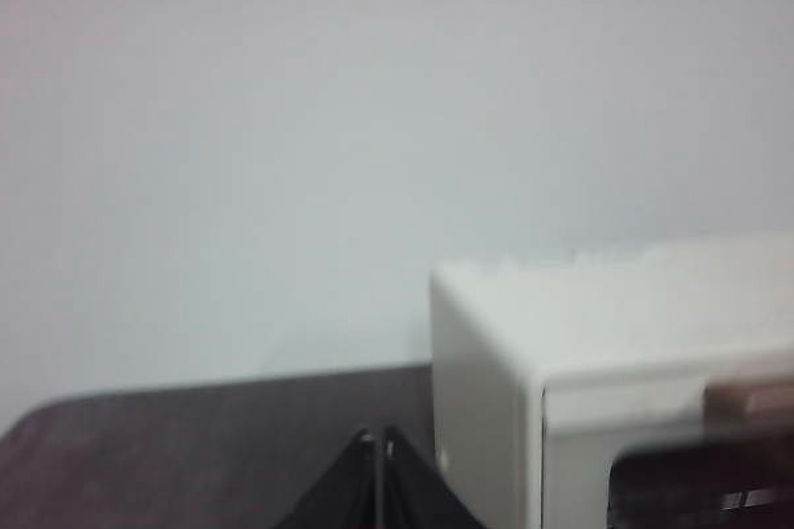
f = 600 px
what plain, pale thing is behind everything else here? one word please wall
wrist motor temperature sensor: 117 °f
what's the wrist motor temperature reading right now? the wrist motor temperature reads 117 °f.
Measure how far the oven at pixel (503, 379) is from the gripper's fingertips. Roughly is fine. about 7 in
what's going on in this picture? a blurry view of a white boxy appliance with a dark window on its front, next to a dark surface and in front of a pale wall, with dark gripper fingers at the bottom edge.
